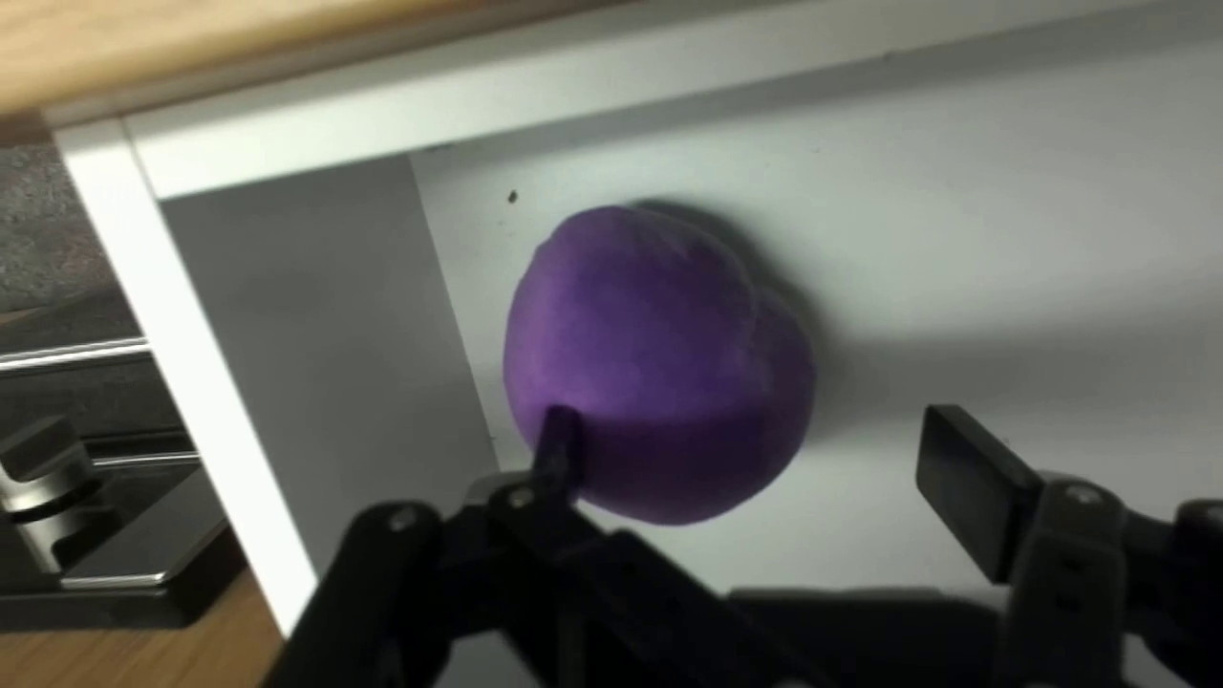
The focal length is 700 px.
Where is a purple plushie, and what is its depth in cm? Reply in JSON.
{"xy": [652, 342], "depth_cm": 14.5}
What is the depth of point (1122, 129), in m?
0.17
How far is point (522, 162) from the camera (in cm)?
19.4
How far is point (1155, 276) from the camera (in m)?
0.18
